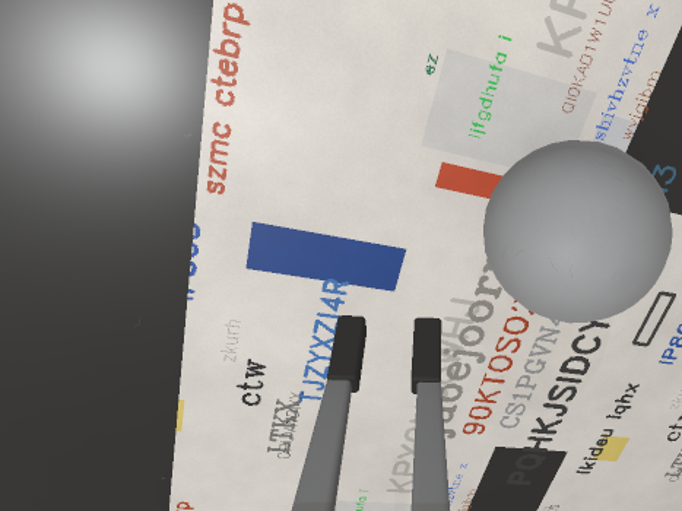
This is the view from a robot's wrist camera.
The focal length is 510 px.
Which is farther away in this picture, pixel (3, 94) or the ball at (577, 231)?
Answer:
pixel (3, 94)
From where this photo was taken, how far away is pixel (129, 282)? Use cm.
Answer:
23 centimetres
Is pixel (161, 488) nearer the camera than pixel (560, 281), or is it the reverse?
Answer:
pixel (560, 281)
